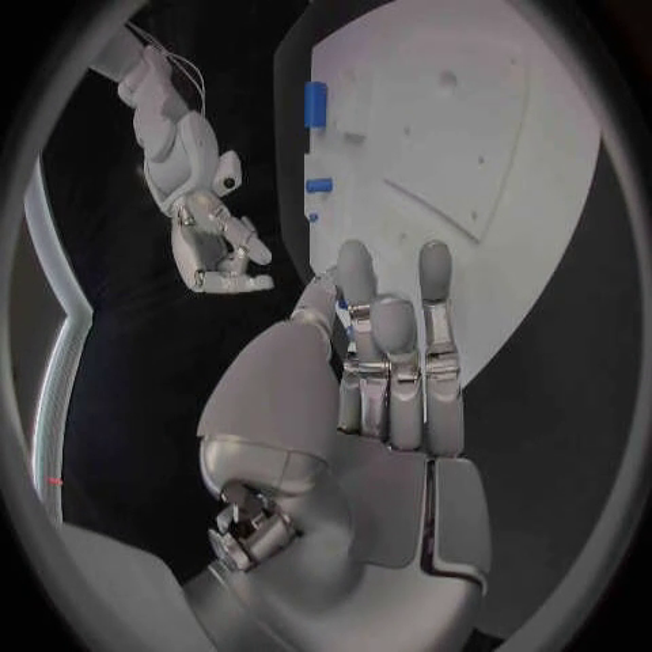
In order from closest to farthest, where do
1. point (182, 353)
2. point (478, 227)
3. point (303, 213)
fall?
point (478, 227), point (303, 213), point (182, 353)

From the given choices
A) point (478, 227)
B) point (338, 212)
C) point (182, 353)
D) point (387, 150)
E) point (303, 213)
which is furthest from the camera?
point (182, 353)

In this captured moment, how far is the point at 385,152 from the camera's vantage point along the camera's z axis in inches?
5.46

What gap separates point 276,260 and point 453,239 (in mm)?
1162

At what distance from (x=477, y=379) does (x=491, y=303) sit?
0.055 m

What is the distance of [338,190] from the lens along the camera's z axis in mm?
220

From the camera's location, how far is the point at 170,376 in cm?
73.6

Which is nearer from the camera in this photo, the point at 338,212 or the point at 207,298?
the point at 338,212

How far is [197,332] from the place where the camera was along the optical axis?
0.875 meters

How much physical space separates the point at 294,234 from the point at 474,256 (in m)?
0.491

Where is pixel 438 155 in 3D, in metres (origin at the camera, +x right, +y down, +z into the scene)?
(0.079, -0.098, 0.095)

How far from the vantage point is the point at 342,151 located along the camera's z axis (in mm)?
195

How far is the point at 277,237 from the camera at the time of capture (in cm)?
129.7

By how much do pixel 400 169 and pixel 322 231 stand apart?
7.16 inches

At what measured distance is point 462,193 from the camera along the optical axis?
90 mm

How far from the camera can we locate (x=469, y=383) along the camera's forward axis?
0.128m

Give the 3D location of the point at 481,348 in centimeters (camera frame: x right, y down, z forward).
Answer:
(11.6, 1.3, 10.9)

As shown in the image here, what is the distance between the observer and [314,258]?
386mm

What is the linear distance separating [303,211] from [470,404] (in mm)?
420

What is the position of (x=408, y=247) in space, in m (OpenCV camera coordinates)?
(0.071, -0.056, 0.148)

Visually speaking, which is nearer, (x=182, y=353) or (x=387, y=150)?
(x=387, y=150)

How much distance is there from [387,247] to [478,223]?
0.313 feet

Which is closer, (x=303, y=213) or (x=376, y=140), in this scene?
(x=376, y=140)
